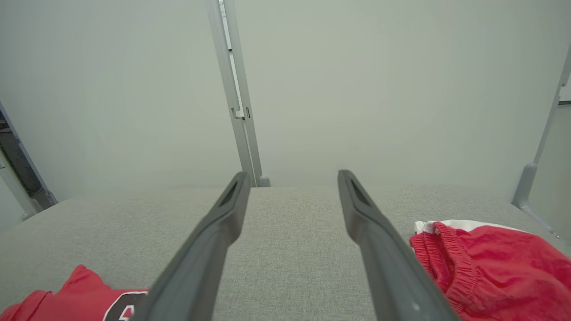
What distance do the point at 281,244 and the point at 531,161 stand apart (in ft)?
3.037

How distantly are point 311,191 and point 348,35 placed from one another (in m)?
0.482

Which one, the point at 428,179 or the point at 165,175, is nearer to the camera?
the point at 428,179

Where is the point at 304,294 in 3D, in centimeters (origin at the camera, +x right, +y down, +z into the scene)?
(2.2, 15.5, 25.1)

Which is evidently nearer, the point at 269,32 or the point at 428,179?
the point at 269,32

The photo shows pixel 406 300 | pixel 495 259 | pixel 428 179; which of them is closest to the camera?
pixel 406 300

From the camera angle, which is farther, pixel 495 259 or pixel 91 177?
pixel 91 177

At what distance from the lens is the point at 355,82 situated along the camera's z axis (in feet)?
2.244

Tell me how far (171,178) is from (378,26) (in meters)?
0.922

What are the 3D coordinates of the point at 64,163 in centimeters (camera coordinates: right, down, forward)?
(-100.1, 1.4, 95.9)

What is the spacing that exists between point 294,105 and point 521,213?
1.962 feet

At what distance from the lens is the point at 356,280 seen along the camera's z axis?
260 millimetres

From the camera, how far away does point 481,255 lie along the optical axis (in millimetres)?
237

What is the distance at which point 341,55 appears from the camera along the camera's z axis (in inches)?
26.00

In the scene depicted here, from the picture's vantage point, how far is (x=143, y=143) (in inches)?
34.37

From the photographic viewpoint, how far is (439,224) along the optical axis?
0.256 metres

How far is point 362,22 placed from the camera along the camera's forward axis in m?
0.620

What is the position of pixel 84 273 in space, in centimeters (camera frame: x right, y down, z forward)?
(-25.9, 14.7, 27.2)

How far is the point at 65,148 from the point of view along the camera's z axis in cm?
92.6

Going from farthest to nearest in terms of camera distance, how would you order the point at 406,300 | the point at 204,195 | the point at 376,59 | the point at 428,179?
the point at 428,179 → the point at 376,59 → the point at 204,195 → the point at 406,300

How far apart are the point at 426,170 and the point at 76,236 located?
96.7cm

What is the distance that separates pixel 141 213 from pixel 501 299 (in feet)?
1.811

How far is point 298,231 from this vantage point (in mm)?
346
